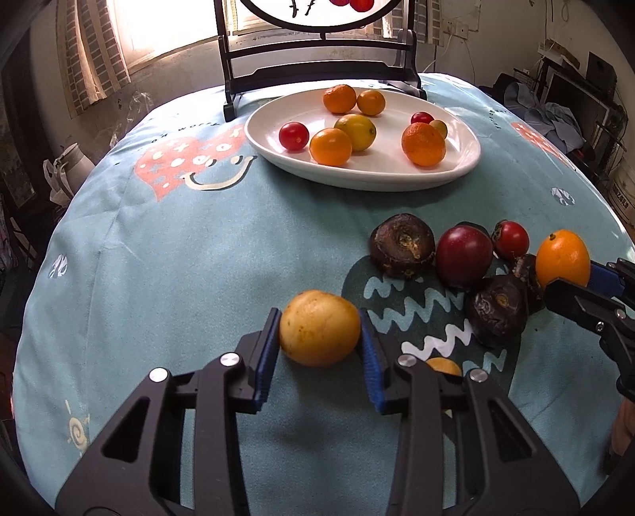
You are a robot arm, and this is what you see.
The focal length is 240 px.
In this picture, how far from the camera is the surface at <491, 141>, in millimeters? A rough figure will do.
261 millimetres

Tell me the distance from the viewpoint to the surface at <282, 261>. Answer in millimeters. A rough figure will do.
155 millimetres

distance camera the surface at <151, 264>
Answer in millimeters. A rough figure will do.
152 millimetres

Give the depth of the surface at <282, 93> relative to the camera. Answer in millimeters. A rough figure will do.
378 millimetres

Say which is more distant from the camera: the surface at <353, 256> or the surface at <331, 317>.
The surface at <353, 256>

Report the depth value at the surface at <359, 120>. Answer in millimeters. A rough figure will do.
199 millimetres

